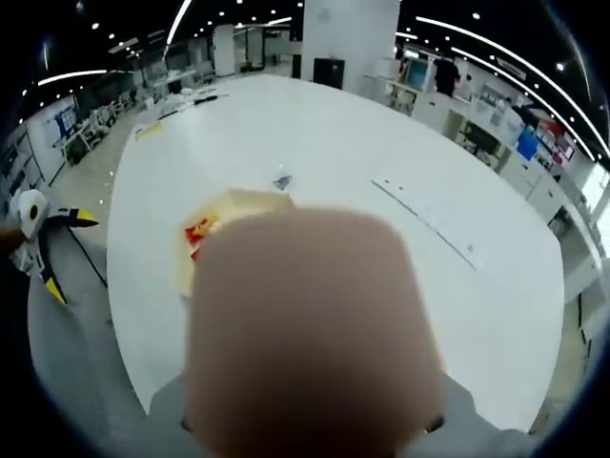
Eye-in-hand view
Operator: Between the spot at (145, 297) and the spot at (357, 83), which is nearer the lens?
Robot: The spot at (145, 297)
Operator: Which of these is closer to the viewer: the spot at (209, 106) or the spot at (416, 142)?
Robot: The spot at (416, 142)
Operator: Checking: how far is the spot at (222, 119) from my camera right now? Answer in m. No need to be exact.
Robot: 0.62 m
